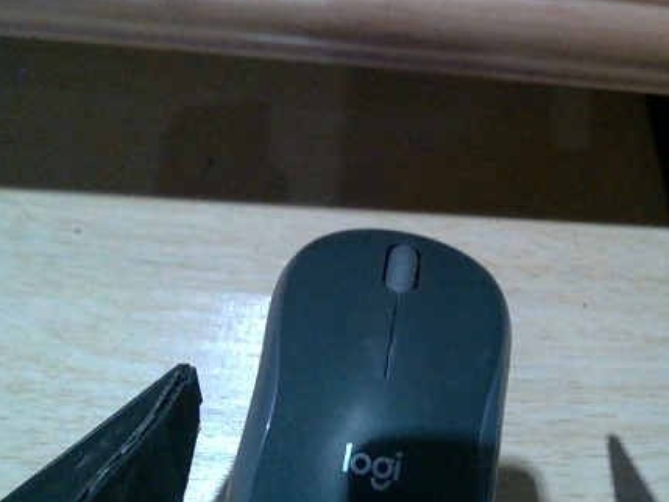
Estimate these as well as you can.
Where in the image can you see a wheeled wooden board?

can't see any wheeled wooden board

What's the distance to the mouse located at (375,415) from the camera position?

11.4 centimetres

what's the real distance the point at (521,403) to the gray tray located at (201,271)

not found

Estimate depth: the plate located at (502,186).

no plate in view

